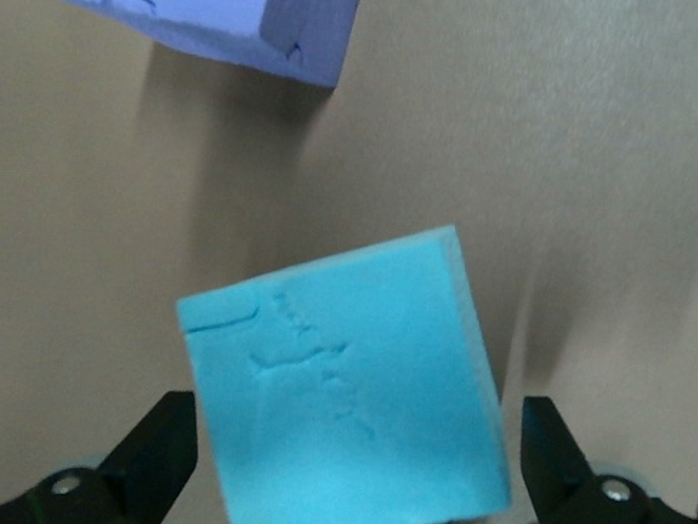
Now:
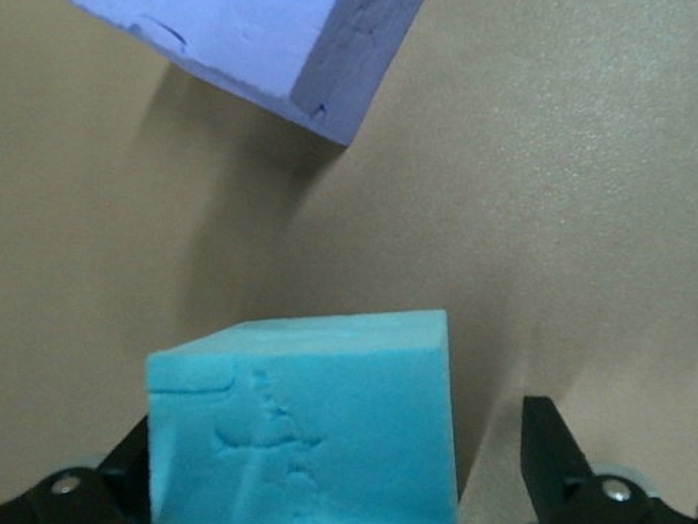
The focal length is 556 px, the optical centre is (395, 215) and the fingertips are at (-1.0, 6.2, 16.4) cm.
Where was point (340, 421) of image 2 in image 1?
[361, 324]
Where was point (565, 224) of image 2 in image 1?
[555, 120]
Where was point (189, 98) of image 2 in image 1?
[178, 75]
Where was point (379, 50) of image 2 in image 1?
out of view
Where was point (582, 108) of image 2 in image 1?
[553, 3]
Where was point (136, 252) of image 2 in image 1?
[156, 230]
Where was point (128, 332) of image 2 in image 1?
[152, 320]
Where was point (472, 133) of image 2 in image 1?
[450, 51]
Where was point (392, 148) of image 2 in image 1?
[376, 79]
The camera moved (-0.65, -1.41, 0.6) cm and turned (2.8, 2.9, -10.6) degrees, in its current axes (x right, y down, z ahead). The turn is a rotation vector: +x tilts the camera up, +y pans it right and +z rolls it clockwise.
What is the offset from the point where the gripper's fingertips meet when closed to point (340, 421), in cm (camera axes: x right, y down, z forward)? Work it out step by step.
In image 1: (361, 324)
Lens distortion: small
Without the rotation = (361, 324) rotated by (-2.8, -2.9, 10.6) degrees = (310, 342)
Disparity in y = 342 - 421 = -79 px
Pixels from centre = 342 - 215 = 127 px
Depth = (focal length * move down - pixels from centre * move ahead) / disparity = (556 * (-1.41) - 127 * 0.6) / (-79) = (-783.96 - 76.2) / (-79) = -860.16 / (-79) = 10.9 cm
Right of the camera = (x - centre x) * depth / focal length = (340 - 395) * 10.9 / 556 = -1.1 cm
Down from the camera = (y - centre y) * depth / focal length = (421 - 215) * 10.9 / 556 = 4.0 cm
From the fingertips = (right, down, depth) - fingertips = (-1.1, 4.0, 10.9) - (-1.0, 6.2, 16.4) = (-0.1, -2.2, -5.5) cm
Would closing now pinch that exact spot? no
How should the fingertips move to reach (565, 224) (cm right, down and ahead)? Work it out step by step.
In image 1: (555, 120)
Lens distortion: small
Without the rotation = (555, 120) rotated by (-2.8, -2.9, 10.6) degrees = (536, 177)
Disparity in y = 177 - 224 = -47 px
Pixels from centre = 177 - 215 = -38 px
Depth = (focal length * move down - pixels from centre * move ahead) / disparity = (556 * (-1.41) - (-38) * 0.6) / (-47) = (-783.96 - (-22.8)) / (-47) = -761.16 / (-47) = 16.2 cm
Right of the camera = (x - centre x) * depth / focal length = (565 - 395) * 16.2 / 556 = 5.0 cm
Down from the camera = (y - centre y) * depth / focal length = (224 - 215) * 16.2 / 556 = 0.3 cm
From the fingertips = (right, down, depth) - fingertips = (5.0, 0.3, 16.2) - (-1.0, 6.2, 16.4) = (6.0, -5.9, -0.2) cm
Would closing now pinch that exact spot? no
